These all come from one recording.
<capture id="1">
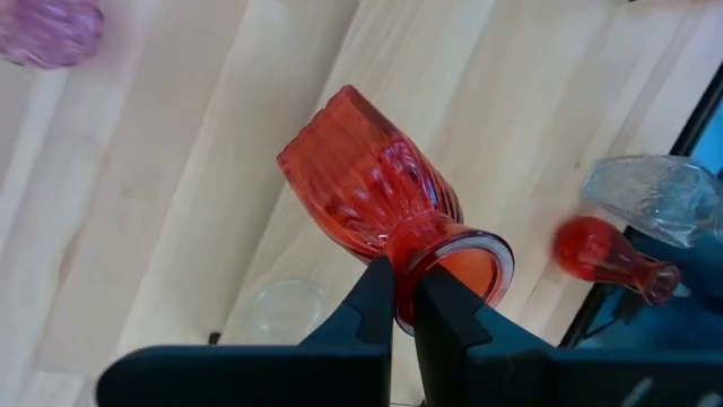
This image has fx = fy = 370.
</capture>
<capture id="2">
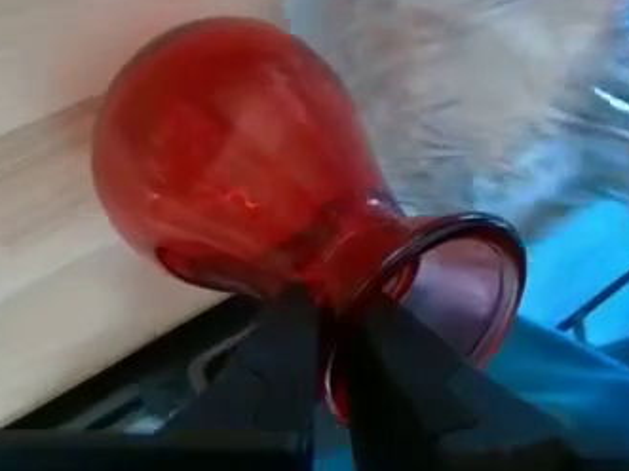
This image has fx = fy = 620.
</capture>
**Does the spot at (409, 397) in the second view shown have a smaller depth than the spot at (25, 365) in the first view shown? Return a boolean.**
True

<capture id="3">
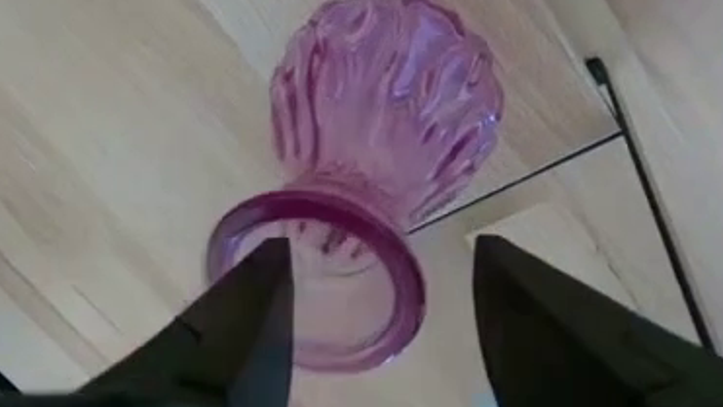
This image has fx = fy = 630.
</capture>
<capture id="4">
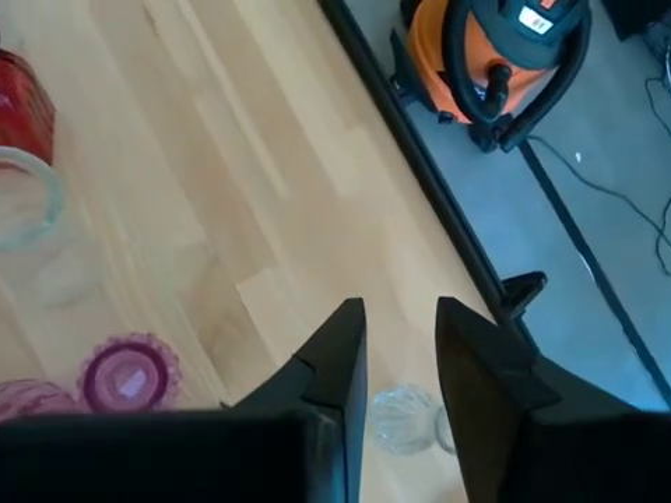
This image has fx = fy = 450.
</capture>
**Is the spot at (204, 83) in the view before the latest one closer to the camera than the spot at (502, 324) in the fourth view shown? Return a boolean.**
True

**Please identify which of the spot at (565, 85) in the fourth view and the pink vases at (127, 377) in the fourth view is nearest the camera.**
pink vases at (127, 377) in the fourth view

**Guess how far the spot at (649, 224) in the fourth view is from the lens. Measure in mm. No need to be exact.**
1984

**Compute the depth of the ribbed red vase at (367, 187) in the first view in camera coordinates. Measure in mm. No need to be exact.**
119

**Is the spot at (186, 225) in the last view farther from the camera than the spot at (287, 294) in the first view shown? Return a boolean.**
True

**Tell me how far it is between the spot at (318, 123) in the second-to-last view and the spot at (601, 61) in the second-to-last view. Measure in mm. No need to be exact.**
133

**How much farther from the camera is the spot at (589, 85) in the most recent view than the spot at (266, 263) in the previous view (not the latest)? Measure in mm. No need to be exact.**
2007

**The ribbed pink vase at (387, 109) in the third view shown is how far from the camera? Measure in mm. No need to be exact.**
143

